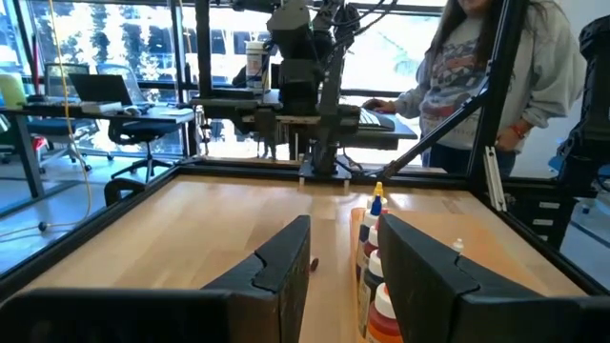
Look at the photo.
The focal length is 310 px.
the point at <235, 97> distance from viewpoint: 110 cm
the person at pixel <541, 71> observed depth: 110 cm
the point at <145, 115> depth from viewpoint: 188 cm
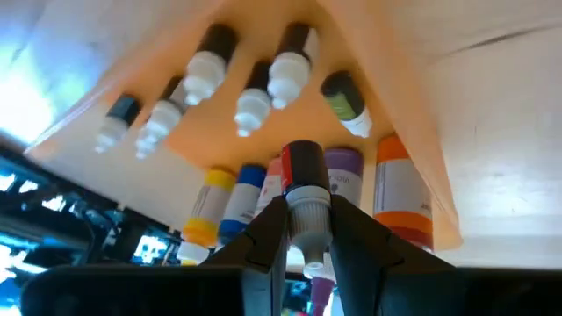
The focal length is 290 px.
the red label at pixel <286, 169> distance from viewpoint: 10 cm
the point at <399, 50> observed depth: 14 cm
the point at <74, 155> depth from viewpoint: 37 cm
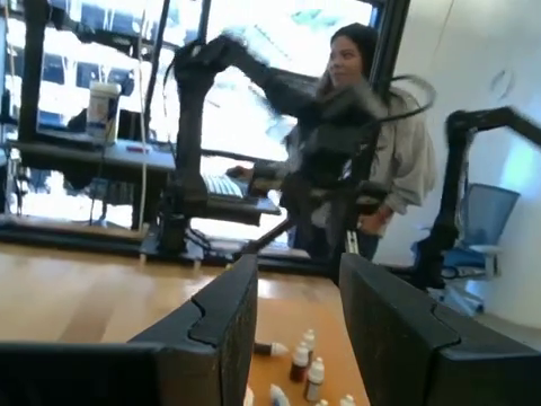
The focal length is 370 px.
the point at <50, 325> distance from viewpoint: 45 cm
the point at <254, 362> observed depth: 46 cm
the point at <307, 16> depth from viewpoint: 332 cm
